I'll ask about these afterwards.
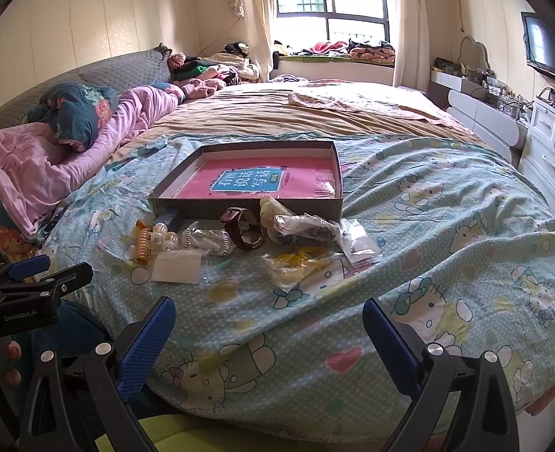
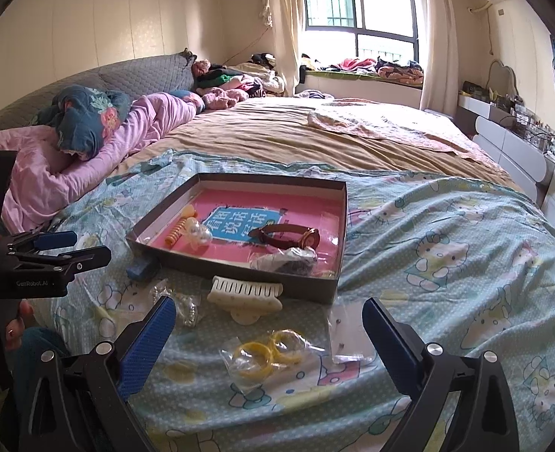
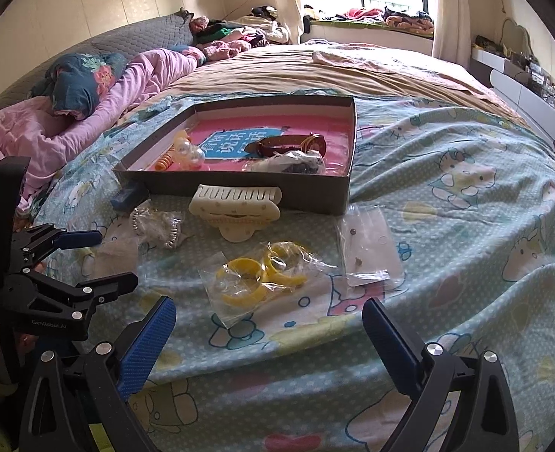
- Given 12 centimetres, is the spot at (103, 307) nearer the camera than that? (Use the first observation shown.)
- Nope
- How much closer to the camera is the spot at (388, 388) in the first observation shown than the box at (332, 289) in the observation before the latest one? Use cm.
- 8.3 centimetres
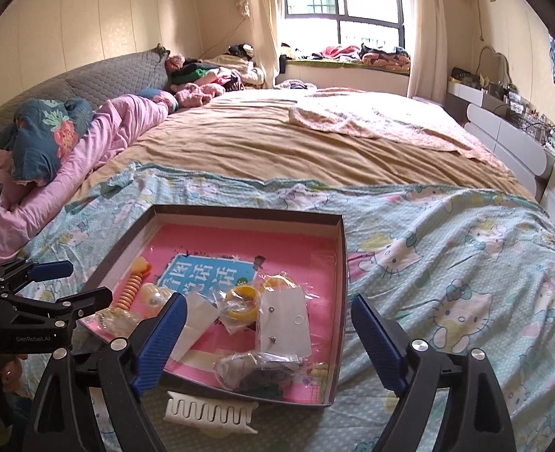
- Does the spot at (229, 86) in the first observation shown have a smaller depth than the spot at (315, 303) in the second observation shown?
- Nope
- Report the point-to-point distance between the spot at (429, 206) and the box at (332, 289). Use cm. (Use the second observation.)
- 26.3 centimetres
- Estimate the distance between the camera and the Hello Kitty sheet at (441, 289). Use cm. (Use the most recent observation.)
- 21.0 centimetres
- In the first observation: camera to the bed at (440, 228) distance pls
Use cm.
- 25.3 centimetres
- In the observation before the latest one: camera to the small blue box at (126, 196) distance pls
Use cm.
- 22.9 centimetres
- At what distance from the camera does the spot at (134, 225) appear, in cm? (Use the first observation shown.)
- 34.0 centimetres
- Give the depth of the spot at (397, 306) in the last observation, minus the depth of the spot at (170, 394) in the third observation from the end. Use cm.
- 5.5 centimetres
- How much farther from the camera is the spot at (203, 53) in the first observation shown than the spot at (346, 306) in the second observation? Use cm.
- 201.9 centimetres
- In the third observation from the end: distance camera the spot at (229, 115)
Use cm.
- 120.2 centimetres
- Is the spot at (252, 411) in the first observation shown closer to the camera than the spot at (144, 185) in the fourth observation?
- Yep
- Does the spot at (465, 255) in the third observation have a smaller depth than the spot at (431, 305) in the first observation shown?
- Yep
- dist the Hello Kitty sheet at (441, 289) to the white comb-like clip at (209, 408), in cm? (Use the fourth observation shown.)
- 26.1 centimetres
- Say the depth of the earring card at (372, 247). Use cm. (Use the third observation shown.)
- 16.0 centimetres
